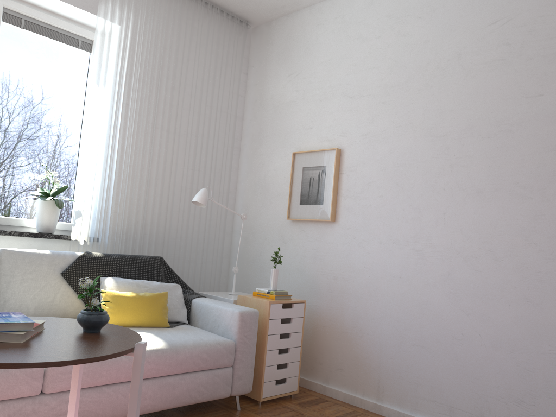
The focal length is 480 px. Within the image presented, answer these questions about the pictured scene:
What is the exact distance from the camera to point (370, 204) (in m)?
3.23

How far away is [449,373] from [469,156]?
4.10 ft

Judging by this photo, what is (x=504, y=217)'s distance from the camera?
8.60 feet

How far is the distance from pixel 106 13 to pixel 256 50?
1380 millimetres

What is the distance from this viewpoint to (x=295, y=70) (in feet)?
12.7

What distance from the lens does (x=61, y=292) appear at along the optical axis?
2.76 metres

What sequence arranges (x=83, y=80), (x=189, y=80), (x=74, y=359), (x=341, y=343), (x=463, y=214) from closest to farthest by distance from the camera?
(x=74, y=359) < (x=463, y=214) < (x=341, y=343) < (x=83, y=80) < (x=189, y=80)

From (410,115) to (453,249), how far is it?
35.5 inches

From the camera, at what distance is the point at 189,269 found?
3822 mm

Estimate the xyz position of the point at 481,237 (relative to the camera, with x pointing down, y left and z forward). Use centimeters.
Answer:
(12, -114, 269)

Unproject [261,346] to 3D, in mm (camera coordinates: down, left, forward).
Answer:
(803, 103, 2992)

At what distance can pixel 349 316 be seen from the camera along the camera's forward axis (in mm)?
3254

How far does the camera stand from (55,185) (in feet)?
10.9

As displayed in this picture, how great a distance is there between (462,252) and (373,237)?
61 cm

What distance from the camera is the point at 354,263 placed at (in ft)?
10.7

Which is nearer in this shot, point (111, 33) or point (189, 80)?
point (111, 33)

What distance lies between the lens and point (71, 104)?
3.44 meters

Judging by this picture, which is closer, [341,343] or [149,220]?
[341,343]

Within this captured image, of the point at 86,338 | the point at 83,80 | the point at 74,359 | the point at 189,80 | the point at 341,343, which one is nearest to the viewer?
the point at 74,359

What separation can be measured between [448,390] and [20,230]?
9.38 feet

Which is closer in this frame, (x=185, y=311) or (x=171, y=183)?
(x=185, y=311)

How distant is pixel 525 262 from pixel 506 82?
3.29 feet

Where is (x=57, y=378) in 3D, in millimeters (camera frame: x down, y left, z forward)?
(684, 936, 2042)
